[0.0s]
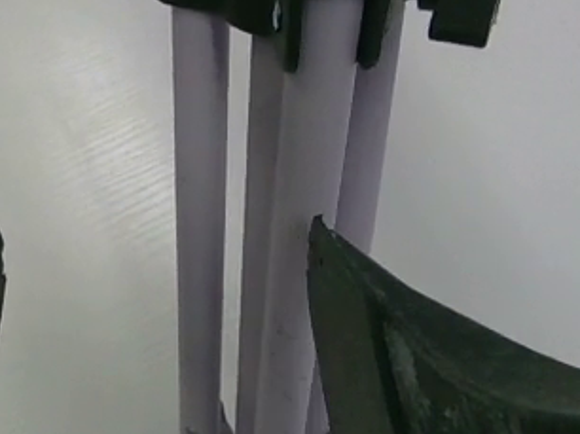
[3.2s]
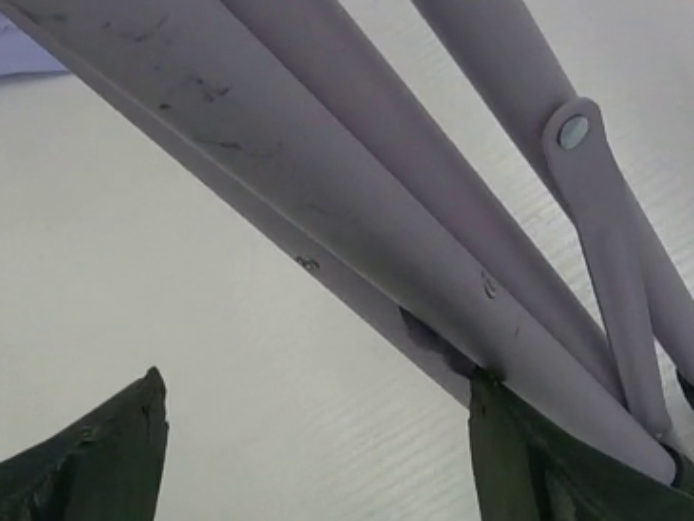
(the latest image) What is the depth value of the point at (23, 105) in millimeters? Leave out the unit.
485
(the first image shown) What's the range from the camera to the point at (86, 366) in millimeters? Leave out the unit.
373
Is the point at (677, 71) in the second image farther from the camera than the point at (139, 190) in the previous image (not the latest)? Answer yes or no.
No.
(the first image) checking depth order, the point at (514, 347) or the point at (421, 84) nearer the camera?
point at (514, 347)
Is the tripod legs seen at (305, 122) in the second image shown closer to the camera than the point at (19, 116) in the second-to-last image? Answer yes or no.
Yes.
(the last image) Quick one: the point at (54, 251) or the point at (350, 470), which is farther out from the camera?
point at (54, 251)
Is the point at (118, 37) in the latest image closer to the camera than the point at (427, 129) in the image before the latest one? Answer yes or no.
Yes.
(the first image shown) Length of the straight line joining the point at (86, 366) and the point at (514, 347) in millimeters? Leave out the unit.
313
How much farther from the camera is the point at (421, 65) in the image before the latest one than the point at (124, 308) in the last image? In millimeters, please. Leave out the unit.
65
